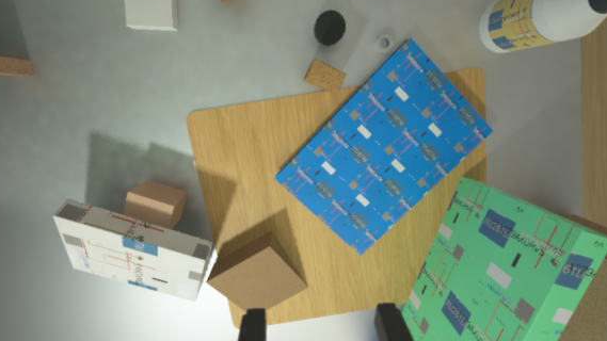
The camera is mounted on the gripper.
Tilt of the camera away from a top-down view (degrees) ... 14 degrees
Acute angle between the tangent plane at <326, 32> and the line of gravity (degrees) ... 90 degrees
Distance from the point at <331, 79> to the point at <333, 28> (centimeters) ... 6.2 centimetres
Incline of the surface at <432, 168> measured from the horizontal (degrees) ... 0 degrees
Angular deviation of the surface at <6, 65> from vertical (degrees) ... 0 degrees
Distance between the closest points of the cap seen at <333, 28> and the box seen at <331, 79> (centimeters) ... 2.3 centimetres
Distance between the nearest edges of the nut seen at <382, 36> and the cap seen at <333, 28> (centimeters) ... 3.4 centimetres
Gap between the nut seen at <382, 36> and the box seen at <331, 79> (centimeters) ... 4.9 centimetres
